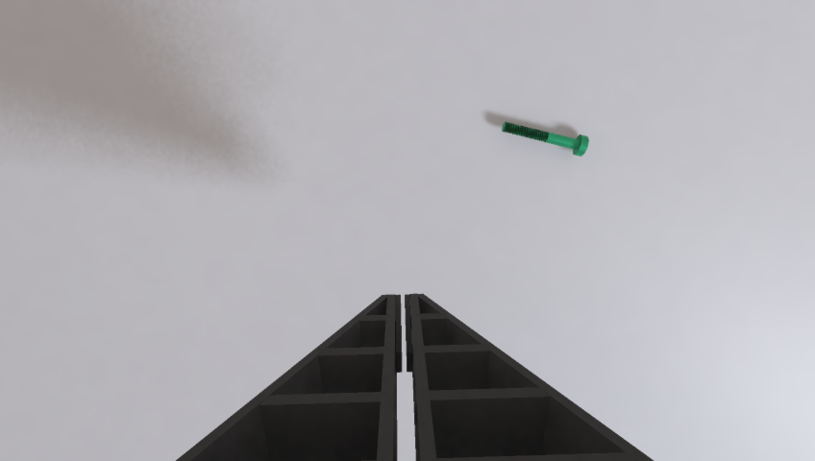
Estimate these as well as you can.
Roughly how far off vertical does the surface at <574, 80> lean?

90 deg.

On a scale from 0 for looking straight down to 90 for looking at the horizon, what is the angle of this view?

14 deg.

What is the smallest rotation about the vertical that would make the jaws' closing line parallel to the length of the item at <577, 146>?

15 deg.

